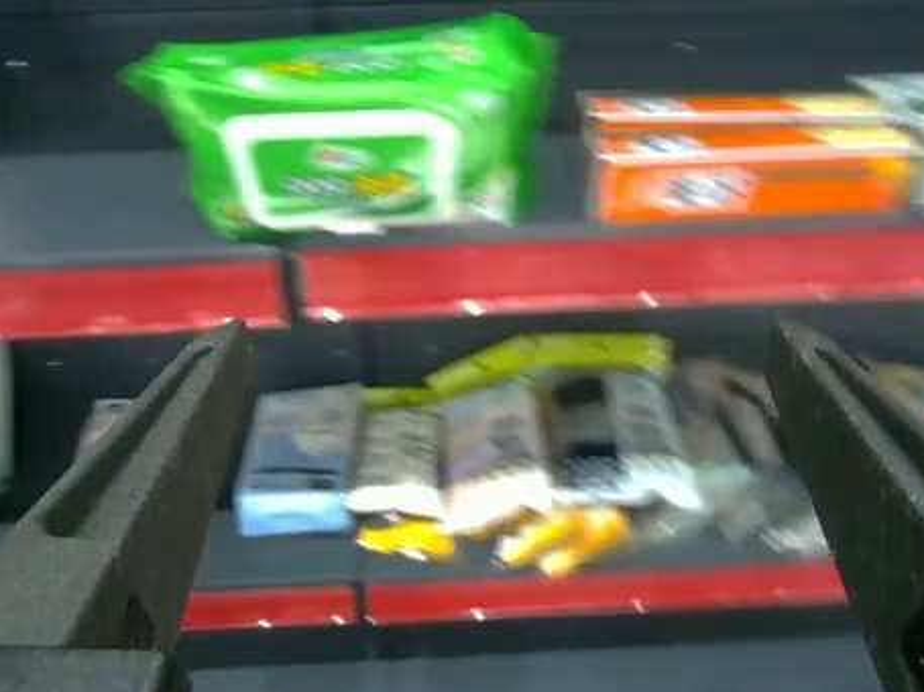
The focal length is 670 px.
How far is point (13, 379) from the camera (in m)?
0.84
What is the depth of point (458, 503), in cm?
69.7
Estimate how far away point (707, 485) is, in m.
0.68
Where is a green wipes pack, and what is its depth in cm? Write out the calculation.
Location: (361, 131)
Edge pixels: (181, 138), (541, 116)
Size in the image = sqrt((541 - 181)^2 + (138 - 116)^2) = 361 px
Physical size ≈ 19.2 cm
Distance = focal length * physical size / size in the image = 670 * 19.2 / 361 = 35.6 cm
